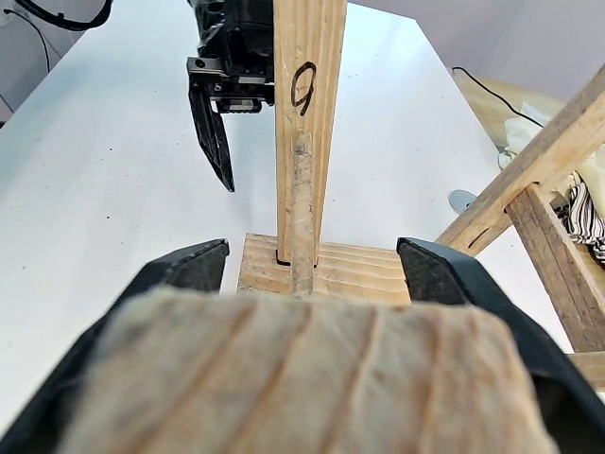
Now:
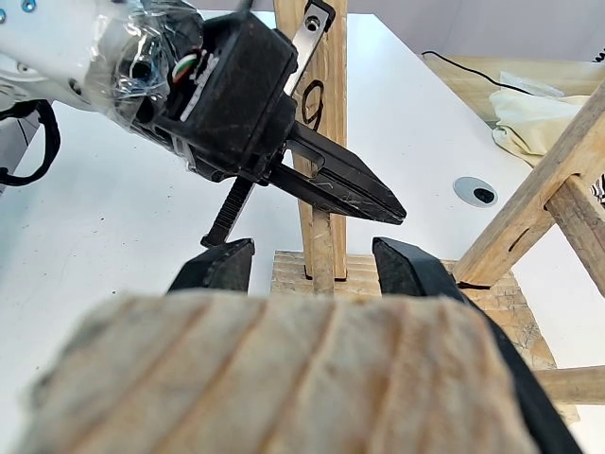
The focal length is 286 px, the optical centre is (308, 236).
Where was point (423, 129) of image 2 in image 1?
[434, 138]
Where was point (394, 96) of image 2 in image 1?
[415, 102]
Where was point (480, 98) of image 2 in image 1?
[497, 123]
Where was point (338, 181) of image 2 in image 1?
moved
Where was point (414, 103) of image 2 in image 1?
[432, 112]
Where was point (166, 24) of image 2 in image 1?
out of view
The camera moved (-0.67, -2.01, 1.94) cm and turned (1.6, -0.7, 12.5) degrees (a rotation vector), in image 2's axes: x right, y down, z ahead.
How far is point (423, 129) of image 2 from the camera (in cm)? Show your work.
Same point in image 1: (434, 138)
Lens distortion: small
With the camera's turn undone = (434, 138) rotated by (-1.6, 0.7, -12.5) degrees = (414, 121)
Shift in x = 414 - 423 = -9 px, too small to triangulate
Estimated depth: about 46.0 cm
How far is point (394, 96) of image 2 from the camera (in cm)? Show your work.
Same point in image 1: (415, 102)
Lens distortion: small
With the camera's turn undone = (415, 102) rotated by (-1.6, 0.7, -12.5) degrees = (387, 91)
Shift in x = 387 - 394 = -7 px, too small to triangulate
Estimated depth: about 51.8 cm
